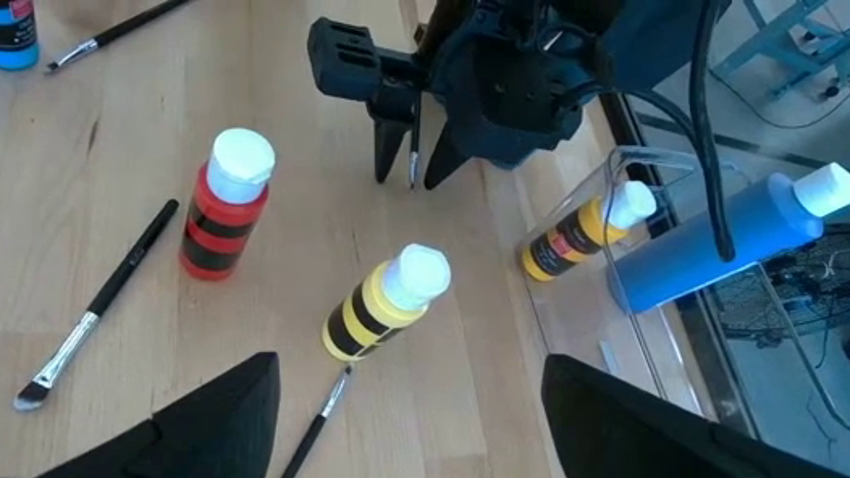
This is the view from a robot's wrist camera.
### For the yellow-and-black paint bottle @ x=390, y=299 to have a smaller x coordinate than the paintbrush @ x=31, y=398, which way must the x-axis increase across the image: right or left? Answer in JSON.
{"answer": "left"}

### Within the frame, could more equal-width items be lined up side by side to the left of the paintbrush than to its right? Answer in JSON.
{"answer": "no"}

